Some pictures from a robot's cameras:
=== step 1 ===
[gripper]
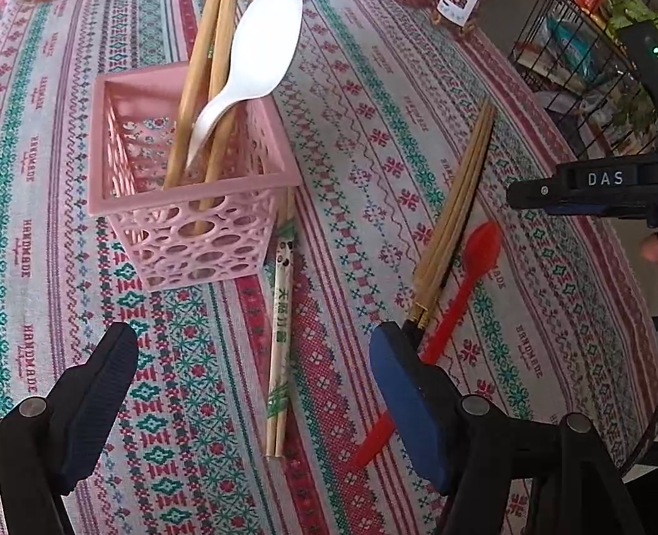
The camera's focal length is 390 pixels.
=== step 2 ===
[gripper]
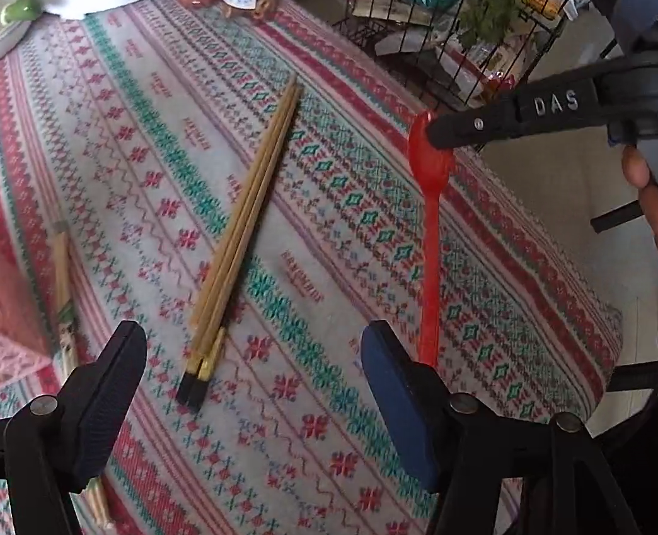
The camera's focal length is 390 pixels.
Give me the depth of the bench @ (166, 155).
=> 0.268m.
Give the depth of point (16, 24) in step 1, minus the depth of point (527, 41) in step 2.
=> -0.162m.
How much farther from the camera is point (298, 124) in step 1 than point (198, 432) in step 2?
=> 0.079m.
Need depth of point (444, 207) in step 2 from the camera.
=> 0.292m.
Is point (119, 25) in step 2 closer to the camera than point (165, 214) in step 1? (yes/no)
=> No.
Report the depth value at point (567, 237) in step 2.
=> 0.898m.
